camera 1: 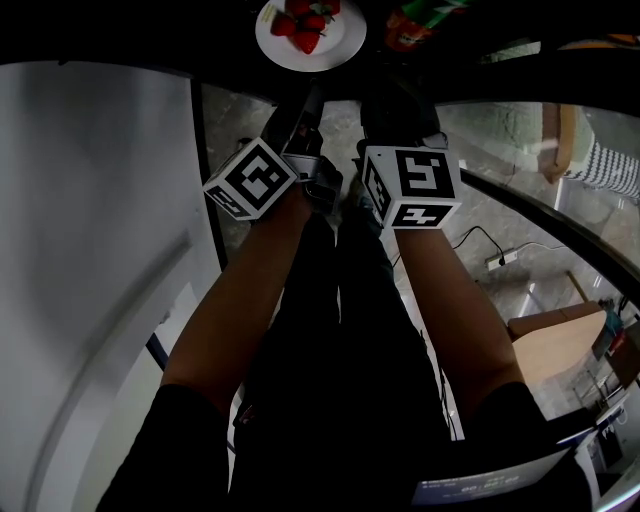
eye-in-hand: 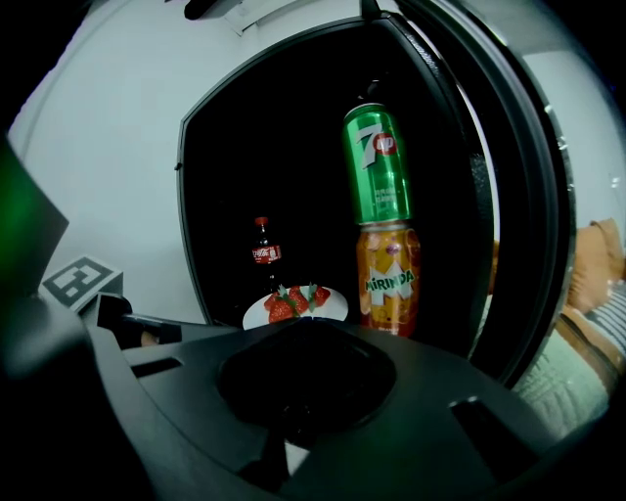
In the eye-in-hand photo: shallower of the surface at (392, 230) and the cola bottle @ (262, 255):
the surface at (392, 230)
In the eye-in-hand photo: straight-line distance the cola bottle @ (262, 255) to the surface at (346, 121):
23.7 centimetres
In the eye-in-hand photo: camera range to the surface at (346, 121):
9.9 centimetres
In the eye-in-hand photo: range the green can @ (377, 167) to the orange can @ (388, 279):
7.9 centimetres
